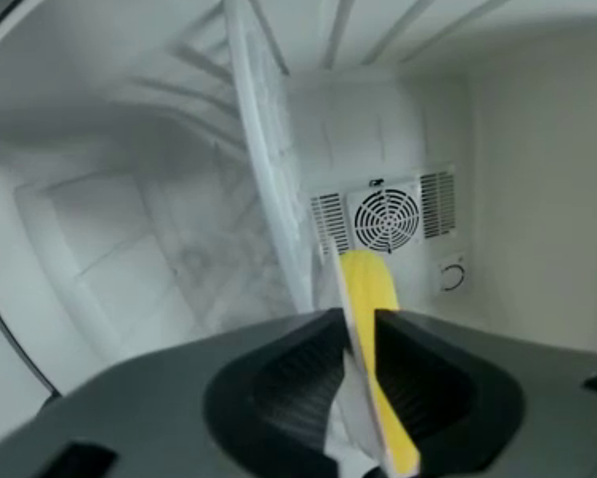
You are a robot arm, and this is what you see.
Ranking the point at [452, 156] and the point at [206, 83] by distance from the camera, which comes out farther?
The point at [452, 156]
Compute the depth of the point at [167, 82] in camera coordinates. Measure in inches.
Approx. 5.8 inches
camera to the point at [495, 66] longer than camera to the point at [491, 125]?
Nope
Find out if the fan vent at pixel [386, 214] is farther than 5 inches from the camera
Yep
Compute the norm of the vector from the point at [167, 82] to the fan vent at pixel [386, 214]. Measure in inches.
Approx. 9.8 inches
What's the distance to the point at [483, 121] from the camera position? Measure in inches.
Approx. 7.8 inches
